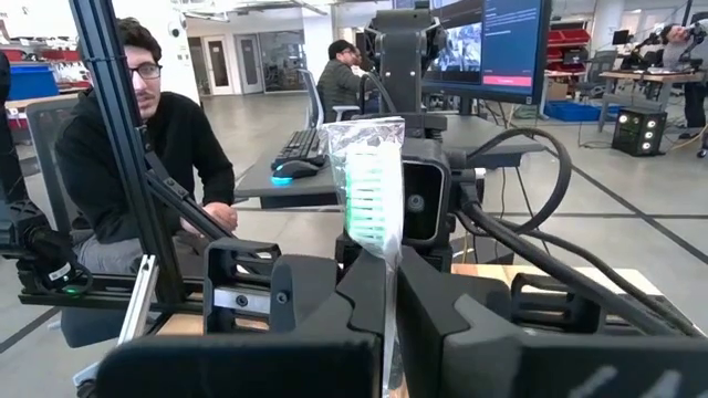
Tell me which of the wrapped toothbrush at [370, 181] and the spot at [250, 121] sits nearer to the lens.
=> wrapped toothbrush at [370, 181]
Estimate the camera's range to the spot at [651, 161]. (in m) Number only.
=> 3.89
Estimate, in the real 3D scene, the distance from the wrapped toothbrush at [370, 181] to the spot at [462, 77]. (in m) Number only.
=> 0.88
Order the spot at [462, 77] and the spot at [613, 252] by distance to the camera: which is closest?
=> spot at [462, 77]
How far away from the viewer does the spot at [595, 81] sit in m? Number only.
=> 5.07
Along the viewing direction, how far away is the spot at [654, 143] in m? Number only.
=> 3.99
